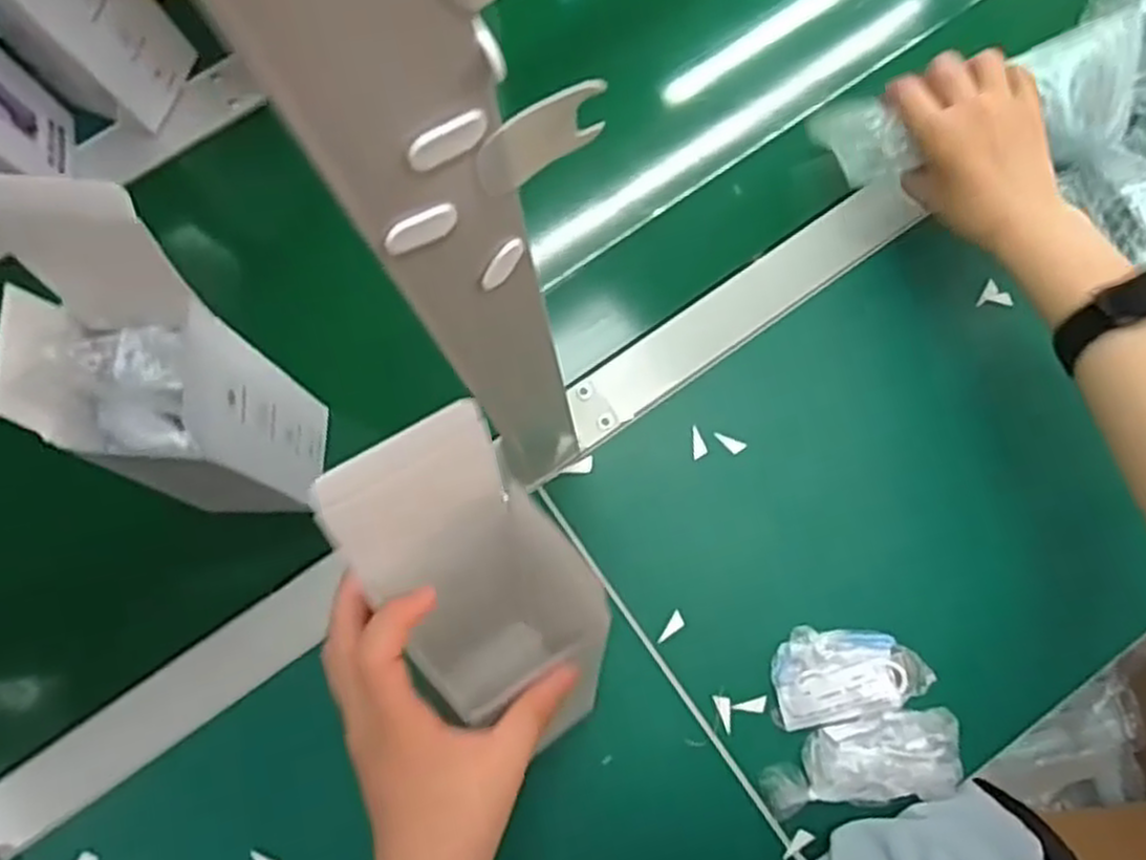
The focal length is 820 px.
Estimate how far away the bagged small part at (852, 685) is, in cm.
50.4
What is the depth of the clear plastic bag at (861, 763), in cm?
48.3
